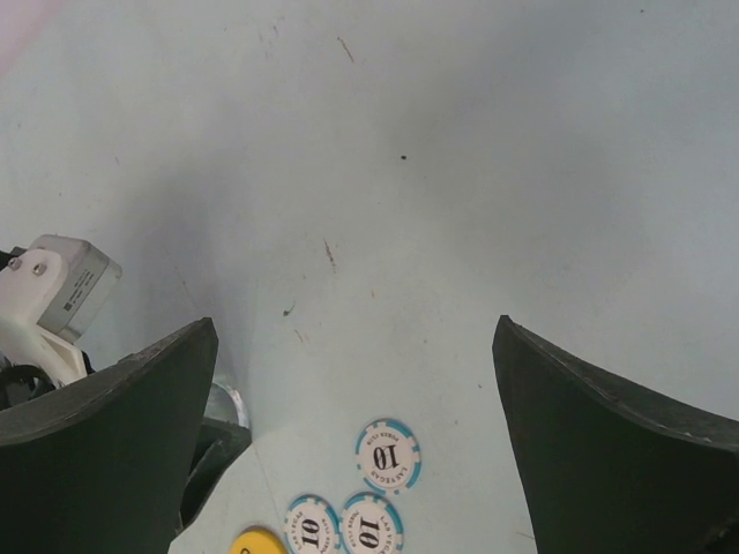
### Looking at this photo, is the surface at <40, 476> farther from the camera than the surface at <193, 419>?
no

### Looking at this photo, is the surface at <19, 156> farther from the camera than the surface at <559, 342>?
yes

### Looking at this photo, is the surface at <452, 151> farther from the camera than the surface at <603, 192>?
yes

### what's the real distance the surface at <193, 419> to the surface at <452, 151>
(in mm) Number only.
215

### What depth does the camera see the surface at <537, 53> at (mm)? Number only.
273

### From the surface at <19, 156>, how far is the surface at <40, 476> (mm)? Number only.
590

